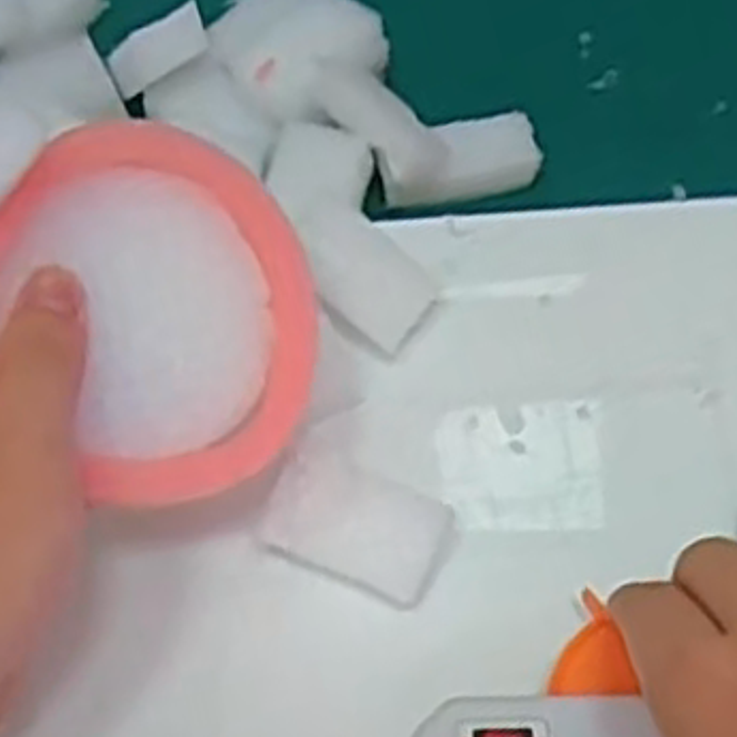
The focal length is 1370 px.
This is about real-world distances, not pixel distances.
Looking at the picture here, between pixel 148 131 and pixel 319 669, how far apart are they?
15.2cm

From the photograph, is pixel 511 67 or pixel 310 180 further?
pixel 511 67

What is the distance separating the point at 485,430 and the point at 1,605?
0.555 ft

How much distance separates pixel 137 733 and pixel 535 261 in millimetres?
198

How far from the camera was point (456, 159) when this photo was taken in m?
0.48

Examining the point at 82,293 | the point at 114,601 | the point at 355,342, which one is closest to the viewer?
the point at 82,293

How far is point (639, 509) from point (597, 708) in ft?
0.26

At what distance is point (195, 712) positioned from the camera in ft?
1.22

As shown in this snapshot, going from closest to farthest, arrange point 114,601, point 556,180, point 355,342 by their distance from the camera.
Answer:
point 114,601 < point 355,342 < point 556,180

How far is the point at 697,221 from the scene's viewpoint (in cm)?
46.2

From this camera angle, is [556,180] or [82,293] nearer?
[82,293]

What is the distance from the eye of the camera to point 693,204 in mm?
470

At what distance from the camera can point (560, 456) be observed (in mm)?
416

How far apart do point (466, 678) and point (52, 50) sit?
0.28m

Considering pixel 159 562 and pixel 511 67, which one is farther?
pixel 511 67

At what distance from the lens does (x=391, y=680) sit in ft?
1.23

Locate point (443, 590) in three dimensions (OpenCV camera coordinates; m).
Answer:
(0.021, 0.064, 0.389)

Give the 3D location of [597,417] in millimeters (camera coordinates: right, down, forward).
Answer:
(71, 15, 422)

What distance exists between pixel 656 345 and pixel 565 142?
0.321 feet

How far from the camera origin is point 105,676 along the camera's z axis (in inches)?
14.87

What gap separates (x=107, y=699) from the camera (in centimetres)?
37.4

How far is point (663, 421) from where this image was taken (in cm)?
42.0

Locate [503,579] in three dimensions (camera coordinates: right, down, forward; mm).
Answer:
(39, 61, 392)
